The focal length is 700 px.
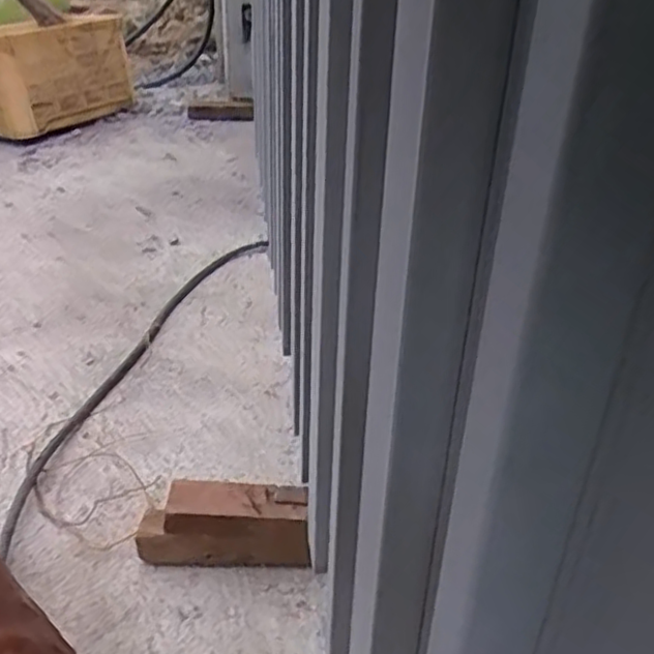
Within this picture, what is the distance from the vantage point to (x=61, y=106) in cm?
249.1

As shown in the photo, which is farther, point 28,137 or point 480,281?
point 28,137

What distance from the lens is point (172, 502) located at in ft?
2.463

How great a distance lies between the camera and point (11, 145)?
2329 mm

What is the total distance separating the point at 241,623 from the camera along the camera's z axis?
718mm

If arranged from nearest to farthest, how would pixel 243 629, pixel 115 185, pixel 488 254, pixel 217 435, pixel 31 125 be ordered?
pixel 488 254 → pixel 243 629 → pixel 217 435 → pixel 115 185 → pixel 31 125

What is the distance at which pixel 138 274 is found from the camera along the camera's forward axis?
4.750 ft

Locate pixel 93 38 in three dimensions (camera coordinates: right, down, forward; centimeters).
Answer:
(-83.3, -102.8, 249.0)

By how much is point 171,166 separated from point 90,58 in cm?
77.8

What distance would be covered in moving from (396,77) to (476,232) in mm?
70

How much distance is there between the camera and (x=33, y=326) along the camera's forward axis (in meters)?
1.249

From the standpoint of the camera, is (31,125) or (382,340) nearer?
(382,340)

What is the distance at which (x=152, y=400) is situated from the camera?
1043mm

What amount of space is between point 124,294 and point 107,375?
0.291m

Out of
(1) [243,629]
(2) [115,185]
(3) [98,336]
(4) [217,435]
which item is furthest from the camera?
(2) [115,185]

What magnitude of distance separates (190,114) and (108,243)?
117.3cm

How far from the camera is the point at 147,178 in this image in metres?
1.986

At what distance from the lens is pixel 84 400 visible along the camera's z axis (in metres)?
1.041

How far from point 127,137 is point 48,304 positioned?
1.255 metres

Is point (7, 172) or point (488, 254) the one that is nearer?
point (488, 254)

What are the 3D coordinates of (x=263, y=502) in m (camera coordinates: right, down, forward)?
(-0.069, 0.190, 0.757)

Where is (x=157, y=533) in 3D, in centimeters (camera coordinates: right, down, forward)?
(-18.4, 22.5, 76.0)

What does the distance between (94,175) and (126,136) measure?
42.1 centimetres
